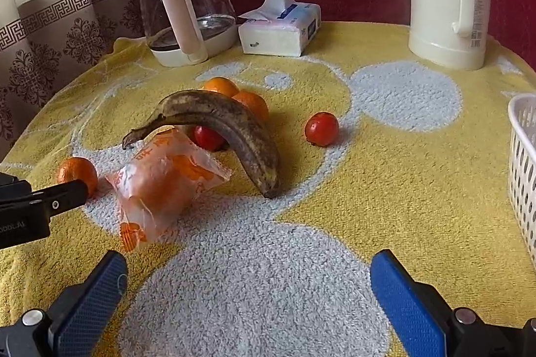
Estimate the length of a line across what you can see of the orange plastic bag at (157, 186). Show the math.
Physical size ≈ 5.2 cm
Endpoints: (132, 158), (180, 213)
Size in the image = √((180 - 132)² + (213 - 158)²) = 73 px
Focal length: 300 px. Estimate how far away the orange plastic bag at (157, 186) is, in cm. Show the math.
Distance = focal length · physical size / size in the image = 300 · 5.2 / 73 = 21.4 cm
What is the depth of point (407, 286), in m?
0.081
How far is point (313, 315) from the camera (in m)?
0.150
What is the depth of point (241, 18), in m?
0.410
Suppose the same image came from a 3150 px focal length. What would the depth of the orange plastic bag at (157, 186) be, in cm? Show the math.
Distance = focal length · physical size / size in the image = 3150 · 5.2 / 73 = 224.4 cm
